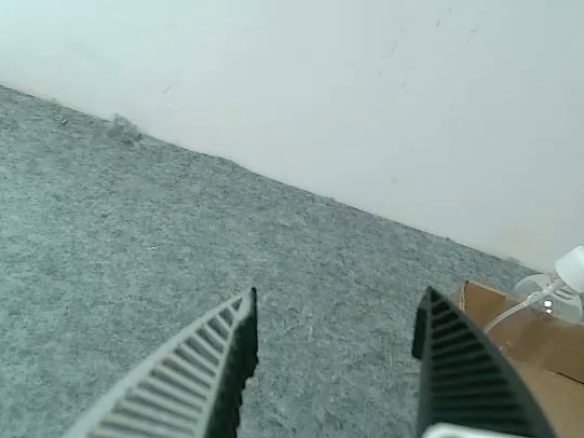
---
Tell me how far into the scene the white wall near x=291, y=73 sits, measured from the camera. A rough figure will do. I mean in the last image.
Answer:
roughly 42 cm
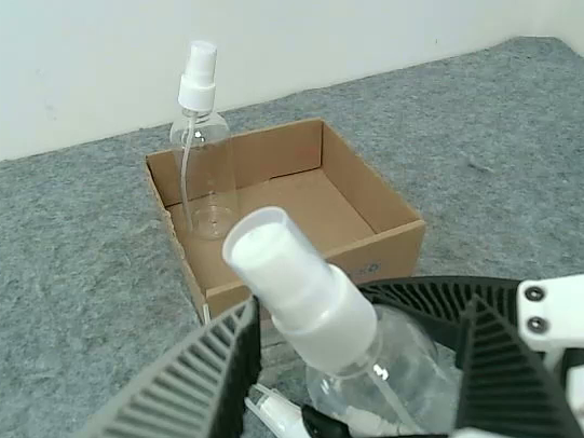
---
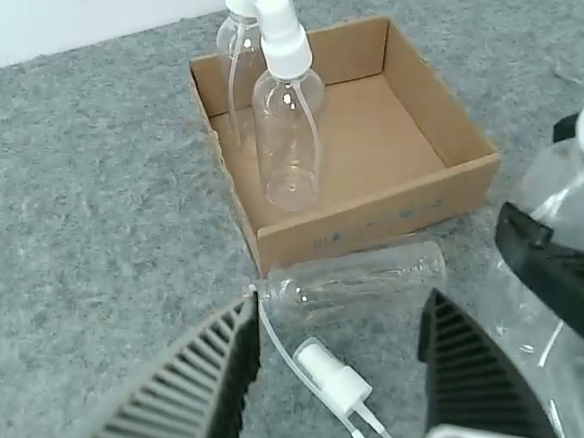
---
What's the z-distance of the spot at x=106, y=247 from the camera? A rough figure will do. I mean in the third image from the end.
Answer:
roughly 35 cm
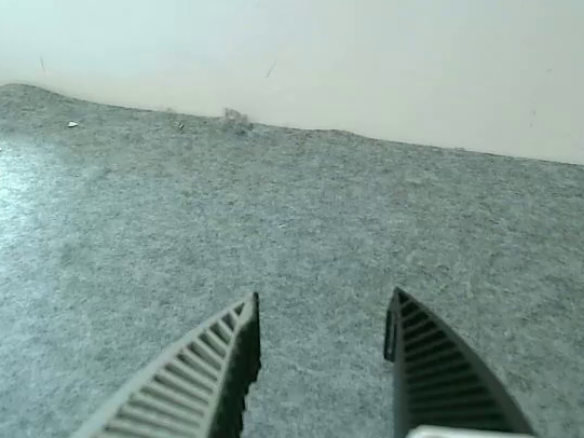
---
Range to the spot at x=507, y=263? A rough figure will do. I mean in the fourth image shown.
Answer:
roughly 32 cm
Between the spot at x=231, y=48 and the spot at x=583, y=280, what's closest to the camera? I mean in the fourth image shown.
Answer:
the spot at x=583, y=280
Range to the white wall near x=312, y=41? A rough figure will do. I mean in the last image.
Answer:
roughly 42 cm
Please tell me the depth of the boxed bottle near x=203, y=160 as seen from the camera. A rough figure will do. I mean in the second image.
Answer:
roughly 36 cm
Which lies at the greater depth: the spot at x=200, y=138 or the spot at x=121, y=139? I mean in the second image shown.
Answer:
the spot at x=121, y=139
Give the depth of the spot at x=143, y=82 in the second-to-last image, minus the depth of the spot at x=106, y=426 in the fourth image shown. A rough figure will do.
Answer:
33 cm
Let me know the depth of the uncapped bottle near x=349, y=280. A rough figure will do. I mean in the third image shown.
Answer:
roughly 30 cm
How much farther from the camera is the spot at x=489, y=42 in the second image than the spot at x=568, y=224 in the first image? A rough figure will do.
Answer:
25 cm
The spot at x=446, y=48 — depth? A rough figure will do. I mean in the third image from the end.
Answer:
roughly 67 cm
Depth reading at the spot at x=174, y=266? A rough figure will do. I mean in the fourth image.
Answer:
roughly 32 cm
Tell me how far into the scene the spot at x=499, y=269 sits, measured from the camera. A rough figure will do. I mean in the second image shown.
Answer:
roughly 37 cm
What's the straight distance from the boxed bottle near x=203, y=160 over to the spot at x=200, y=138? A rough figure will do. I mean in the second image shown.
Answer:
roughly 2 cm
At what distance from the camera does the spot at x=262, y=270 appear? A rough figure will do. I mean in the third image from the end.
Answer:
roughly 13 cm
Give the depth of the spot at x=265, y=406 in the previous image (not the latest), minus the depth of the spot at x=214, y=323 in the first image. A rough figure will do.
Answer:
15 cm
